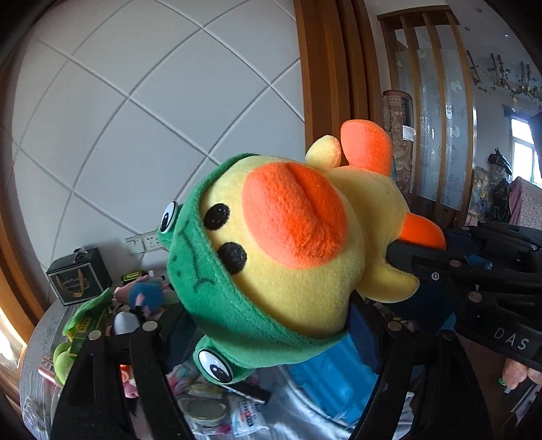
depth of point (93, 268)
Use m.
The depth is 0.580 meters.
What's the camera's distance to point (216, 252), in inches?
Point (216, 252) sits about 3.2 inches away.
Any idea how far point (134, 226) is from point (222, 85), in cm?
roughly 67.9 centimeters
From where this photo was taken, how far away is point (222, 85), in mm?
It's 686 millimeters away.
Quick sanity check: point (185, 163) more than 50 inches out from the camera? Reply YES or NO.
NO.
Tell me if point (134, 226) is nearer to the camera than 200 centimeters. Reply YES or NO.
YES.
